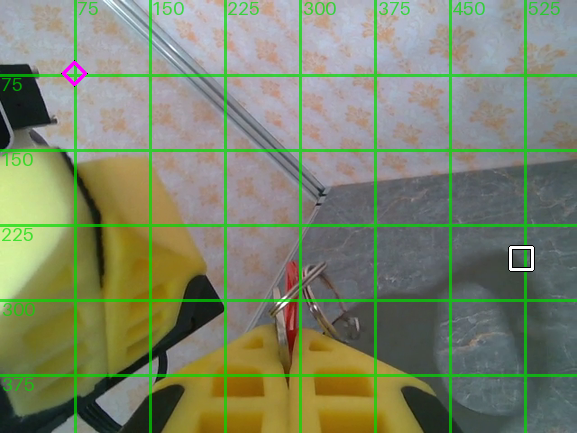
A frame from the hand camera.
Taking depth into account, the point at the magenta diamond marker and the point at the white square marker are 79 cm apart.
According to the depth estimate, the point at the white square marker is 44 cm from the camera.
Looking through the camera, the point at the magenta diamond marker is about 65 cm away.
